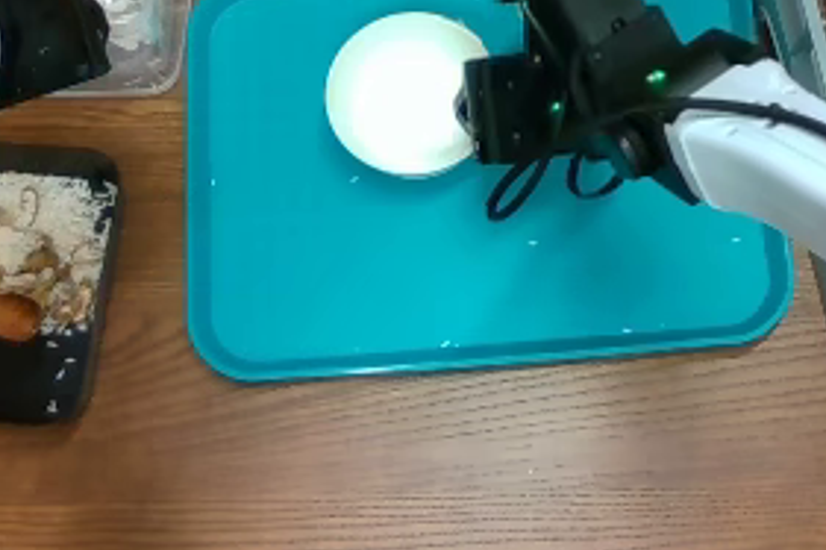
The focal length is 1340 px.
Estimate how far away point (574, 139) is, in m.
0.794
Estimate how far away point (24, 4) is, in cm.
62.9
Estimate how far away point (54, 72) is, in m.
0.630
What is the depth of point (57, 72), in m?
0.630
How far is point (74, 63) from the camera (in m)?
0.628
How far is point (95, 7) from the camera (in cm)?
70.8
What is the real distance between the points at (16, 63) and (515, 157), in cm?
31.2
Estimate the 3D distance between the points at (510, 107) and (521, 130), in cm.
1.6
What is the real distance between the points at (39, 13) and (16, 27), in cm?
1.3
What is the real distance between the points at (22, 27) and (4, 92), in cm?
3.2
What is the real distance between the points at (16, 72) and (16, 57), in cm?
0.8
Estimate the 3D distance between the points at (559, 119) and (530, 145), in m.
0.042
